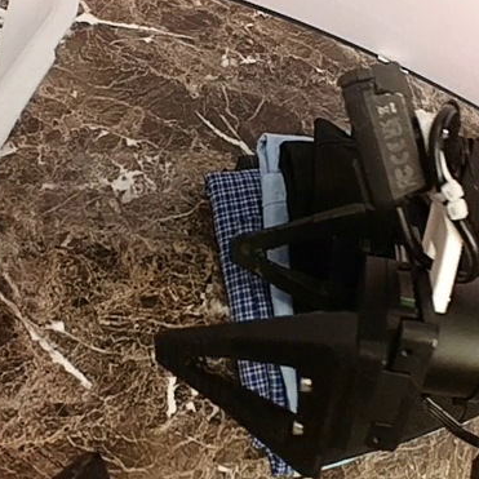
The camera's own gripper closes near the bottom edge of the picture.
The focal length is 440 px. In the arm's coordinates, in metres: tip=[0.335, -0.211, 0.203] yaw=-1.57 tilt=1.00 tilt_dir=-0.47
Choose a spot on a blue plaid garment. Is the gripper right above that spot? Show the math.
Blue plaid garment: at (234, 193)
Going straight down, the gripper lands at: (111, 443)
Error right in the picture: about 0.063 m
Error up in the picture: about 0.174 m
Picture right, in the arm's axes = (cos(yaw), sin(yaw)) = (cos(-1.57), sin(-1.57)) = (0.001, -1.000)
Picture up, in the arm's axes = (-sin(yaw), cos(yaw)) = (1.000, 0.001)
Move = error right * picture right + error up * picture up = 0.063 * (0.001, -1.000) + 0.174 * (1.000, 0.001) = (0.174, -0.063) m
Goal = tip + move = (0.335, -0.211) + (0.174, -0.063) = (0.509, -0.274) m
Length of the move = sqrt(0.174^2 + (-0.063)^2) = 0.185 m
Lined up (within 0.02 m)? 0.185 >= 0.02, so no
